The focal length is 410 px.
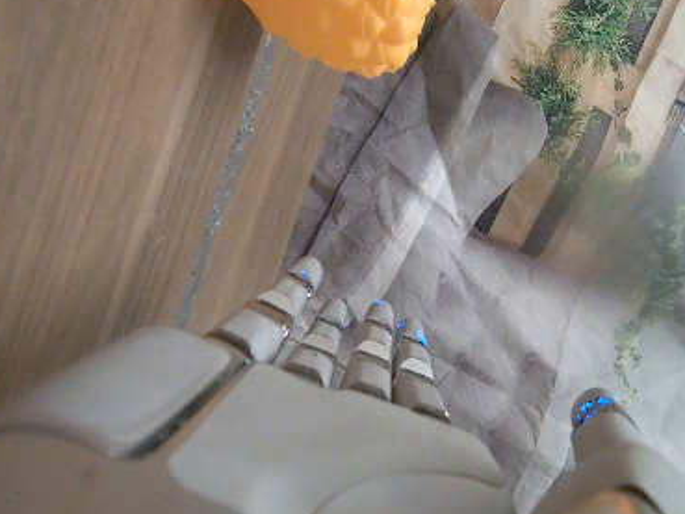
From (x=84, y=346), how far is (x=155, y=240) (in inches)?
2.24

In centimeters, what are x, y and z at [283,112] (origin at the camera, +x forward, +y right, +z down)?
(35.6, -4.6, -10.8)

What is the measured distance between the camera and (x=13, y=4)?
0.124 meters

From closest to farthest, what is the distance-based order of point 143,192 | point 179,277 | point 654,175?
point 143,192, point 179,277, point 654,175

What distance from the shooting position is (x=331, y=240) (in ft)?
1.801

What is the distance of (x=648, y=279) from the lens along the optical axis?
19.88 inches

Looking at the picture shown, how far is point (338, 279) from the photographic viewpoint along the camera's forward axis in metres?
0.545

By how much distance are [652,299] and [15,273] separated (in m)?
0.648

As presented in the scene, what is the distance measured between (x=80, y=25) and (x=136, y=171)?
0.061m

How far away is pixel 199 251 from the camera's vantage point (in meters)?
0.291

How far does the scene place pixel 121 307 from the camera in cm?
22.0

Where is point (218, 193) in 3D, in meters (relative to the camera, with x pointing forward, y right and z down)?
(0.287, -0.079, -0.037)

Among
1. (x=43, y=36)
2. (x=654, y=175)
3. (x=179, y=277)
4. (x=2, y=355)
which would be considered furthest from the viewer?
(x=654, y=175)

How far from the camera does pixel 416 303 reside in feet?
1.737

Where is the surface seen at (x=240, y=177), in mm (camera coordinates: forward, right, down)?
(316, -71, -52)

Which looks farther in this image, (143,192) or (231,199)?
(231,199)

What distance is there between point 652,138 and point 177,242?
1.873 feet

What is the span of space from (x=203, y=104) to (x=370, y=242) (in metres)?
0.330

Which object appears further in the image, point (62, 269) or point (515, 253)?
point (515, 253)

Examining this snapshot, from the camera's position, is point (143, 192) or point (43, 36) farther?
point (143, 192)

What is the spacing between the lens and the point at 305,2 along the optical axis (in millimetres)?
186

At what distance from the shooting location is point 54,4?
0.443 feet

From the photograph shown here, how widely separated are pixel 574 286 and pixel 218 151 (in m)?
0.494
